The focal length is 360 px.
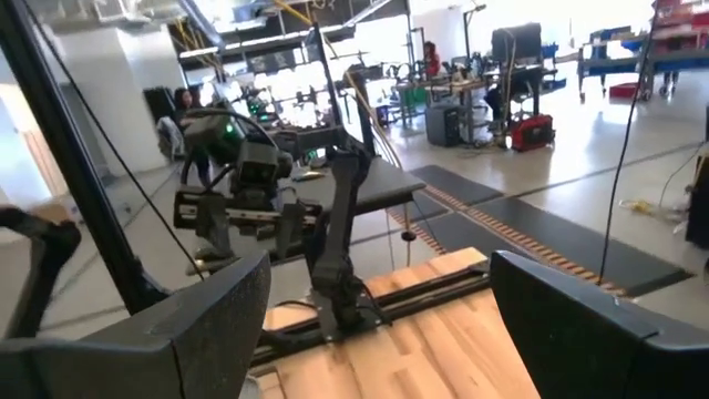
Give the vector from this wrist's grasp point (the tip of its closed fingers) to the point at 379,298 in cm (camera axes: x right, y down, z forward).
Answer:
(5.4, 20.6, 73.0)

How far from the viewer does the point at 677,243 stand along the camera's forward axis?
7.368 ft

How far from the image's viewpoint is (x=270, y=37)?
4.868 metres

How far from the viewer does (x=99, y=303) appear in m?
2.901

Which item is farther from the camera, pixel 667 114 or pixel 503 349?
pixel 667 114

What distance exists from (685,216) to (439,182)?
6.814 feet

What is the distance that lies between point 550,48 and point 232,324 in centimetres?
561.8

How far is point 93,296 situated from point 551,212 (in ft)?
12.749

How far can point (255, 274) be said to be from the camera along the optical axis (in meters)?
0.092

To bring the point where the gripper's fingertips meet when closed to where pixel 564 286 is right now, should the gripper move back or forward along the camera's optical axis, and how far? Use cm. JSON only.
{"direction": "back", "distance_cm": 3.0}

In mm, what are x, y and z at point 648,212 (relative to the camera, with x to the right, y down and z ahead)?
(2216, 74, 2655)

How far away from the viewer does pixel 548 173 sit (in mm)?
3685

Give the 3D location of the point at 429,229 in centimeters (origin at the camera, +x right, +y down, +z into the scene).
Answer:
(64.9, 23.2, 301.3)

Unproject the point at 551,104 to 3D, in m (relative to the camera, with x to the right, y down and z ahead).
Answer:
(2.995, -1.463, 5.361)

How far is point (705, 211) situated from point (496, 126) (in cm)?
305.5

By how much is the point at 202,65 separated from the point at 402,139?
319.7 cm

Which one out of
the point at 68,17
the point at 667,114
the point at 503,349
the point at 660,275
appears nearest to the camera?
the point at 503,349

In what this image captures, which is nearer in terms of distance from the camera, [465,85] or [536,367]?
[536,367]

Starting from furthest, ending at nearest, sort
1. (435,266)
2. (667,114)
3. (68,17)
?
(667,114)
(68,17)
(435,266)

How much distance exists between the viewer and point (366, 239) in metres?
3.007

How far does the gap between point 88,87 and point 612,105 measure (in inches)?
291.20

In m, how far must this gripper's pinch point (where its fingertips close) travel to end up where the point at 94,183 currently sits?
0.624

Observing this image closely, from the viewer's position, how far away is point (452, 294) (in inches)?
32.22

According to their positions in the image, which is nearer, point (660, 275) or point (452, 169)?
point (660, 275)

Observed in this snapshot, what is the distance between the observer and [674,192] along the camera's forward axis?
2.843m

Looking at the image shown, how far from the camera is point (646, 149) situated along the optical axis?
12.274ft

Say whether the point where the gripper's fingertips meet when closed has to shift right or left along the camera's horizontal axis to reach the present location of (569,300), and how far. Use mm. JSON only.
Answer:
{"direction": "right", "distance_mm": 34}
